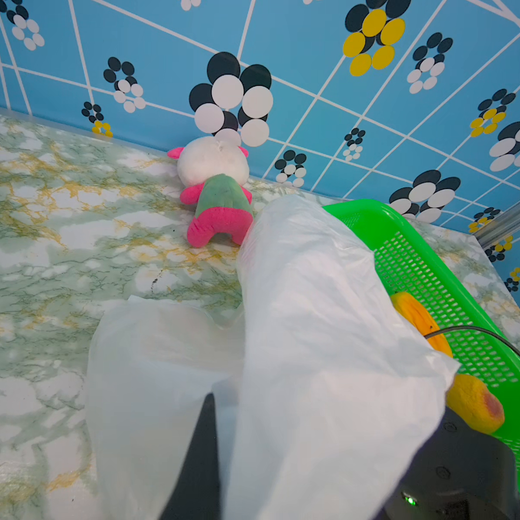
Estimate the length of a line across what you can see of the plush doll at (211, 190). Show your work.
Real size ~ 16.1 cm
Edge pixels: (206, 136), (215, 234)
Size in the image = sqrt((215 - 206)**2 + (234 - 136)**2) = 98 px
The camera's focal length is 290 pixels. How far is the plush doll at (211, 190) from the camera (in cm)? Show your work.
Depth = focal length * real size / size in the image = 290 * 16.1 / 98 = 47.6 cm
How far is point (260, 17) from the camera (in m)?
0.425
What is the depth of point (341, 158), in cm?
60.3
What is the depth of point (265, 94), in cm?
50.7
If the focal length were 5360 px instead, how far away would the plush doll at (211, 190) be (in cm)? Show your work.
Depth = focal length * real size / size in the image = 5360 * 16.1 / 98 = 880.6 cm
